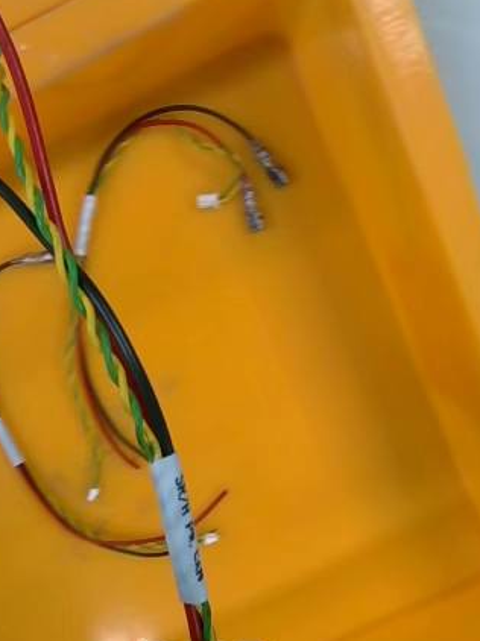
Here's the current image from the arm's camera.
**Question:** Compute the depth of the yellow bin at <374, 386> in camera coordinates.
**Answer:** Close to 0.271 meters.

**Question:** How much distance separates the camera from point <14, 404>?
**Answer:** Around 0.253 meters.

**Question:** Give me the depth of point <108, 242>.
**Answer:** It's roughly 0.247 meters from the lens.

